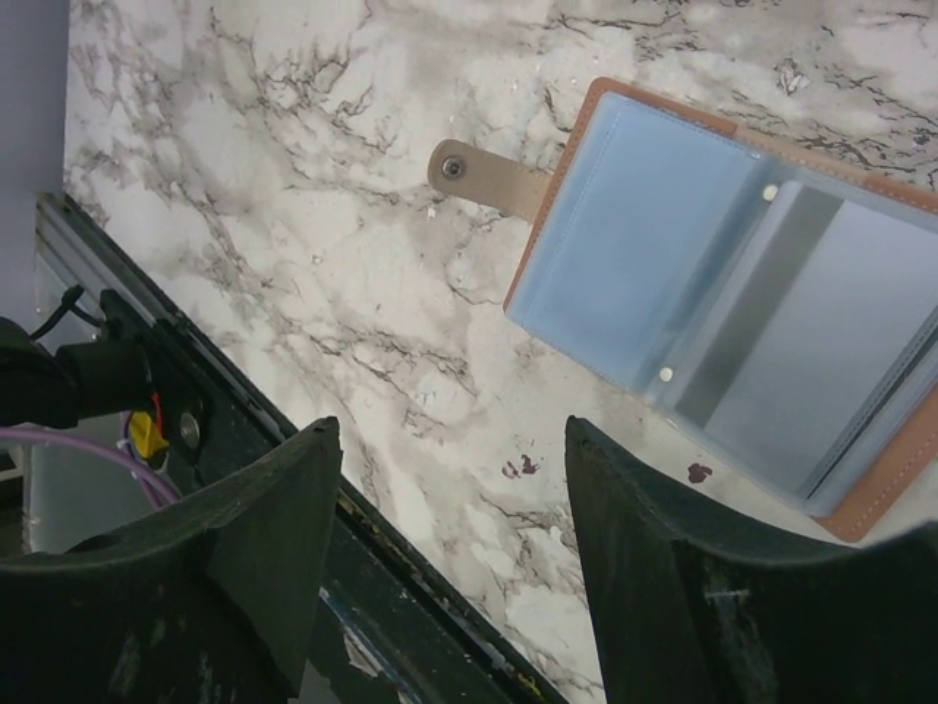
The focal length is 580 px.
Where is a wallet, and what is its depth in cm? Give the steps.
Position in the image: (743, 277)
Edges: (627, 390), (790, 144)
Size in pixels = √((790 − 627)² + (390 − 144)²) = 295 px
Physical size ≈ 10.0 cm
Distance = focal length × physical size / size in pixels = 580 × 10.0 / 295 = 19.7 cm
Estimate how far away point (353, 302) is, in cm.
33.1
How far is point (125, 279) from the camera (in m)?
0.521
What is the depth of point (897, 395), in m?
0.165
